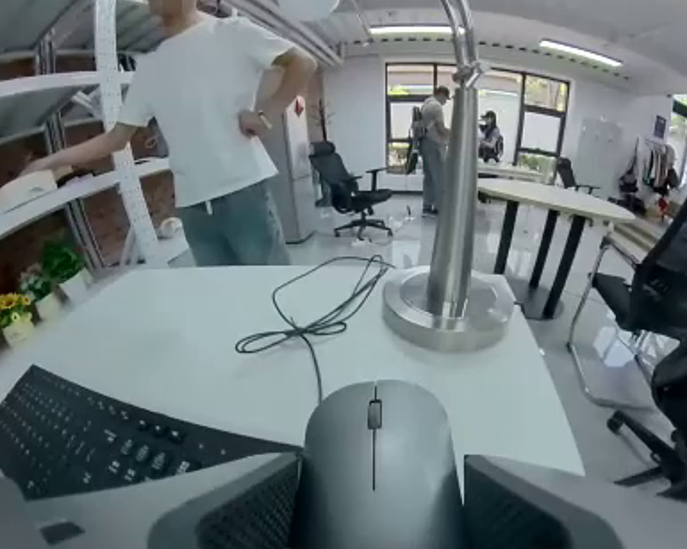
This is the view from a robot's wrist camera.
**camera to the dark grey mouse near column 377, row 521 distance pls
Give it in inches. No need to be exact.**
Estimated at 2 inches.

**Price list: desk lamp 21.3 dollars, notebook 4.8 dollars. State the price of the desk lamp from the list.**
The desk lamp costs 21.3 dollars.

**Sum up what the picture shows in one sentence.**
It shows a wide-angle view over a white table with computer accessories in a bright room where a few people are standing around.

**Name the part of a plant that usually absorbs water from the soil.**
The roots

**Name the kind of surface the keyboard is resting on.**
A white tabletop

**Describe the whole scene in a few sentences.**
A grey computer mouse, a black keyboard and a loosely coiled black cable are on a white table, next to a metal stand with a round base. A person in a white T-shirt stands behind the table with one hand on their hip and the other arm reaching towards some shelves. In the background there are office chairs, another table and two more people near a bright window.

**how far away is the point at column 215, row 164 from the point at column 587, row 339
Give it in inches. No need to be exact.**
Approximately 80 inches.

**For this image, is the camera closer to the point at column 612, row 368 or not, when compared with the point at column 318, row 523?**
no

